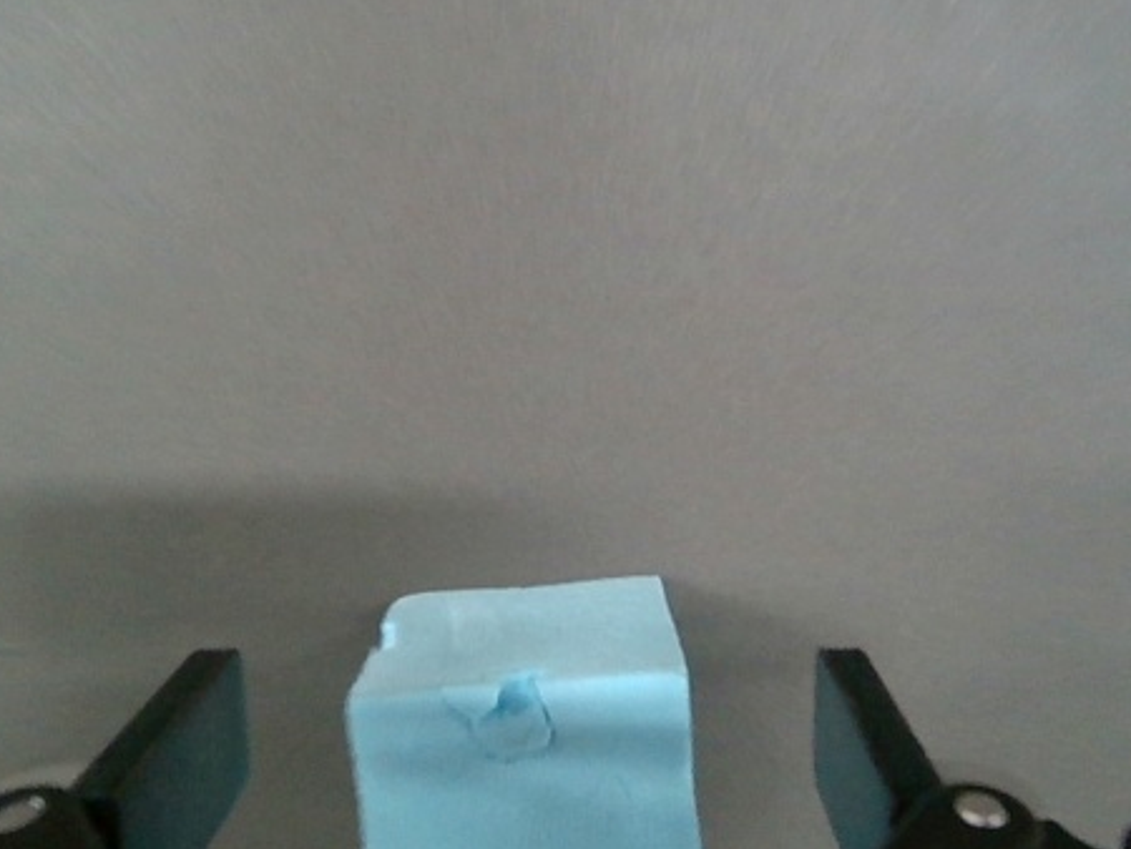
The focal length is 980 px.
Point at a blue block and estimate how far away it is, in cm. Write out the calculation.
Location: (521, 714)
Endpoints: (357, 782), (690, 756)
Size in the image = sqrt((690 - 357)^2 + (782 - 756)^2) = 334 px
Physical size ≈ 5.9 cm
Distance from the camera = focal length * physical size / size in the image = 980 * 5.9 / 334 = 17.3 cm
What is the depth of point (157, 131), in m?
0.218
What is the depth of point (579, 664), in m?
0.176
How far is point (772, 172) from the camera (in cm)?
22.3
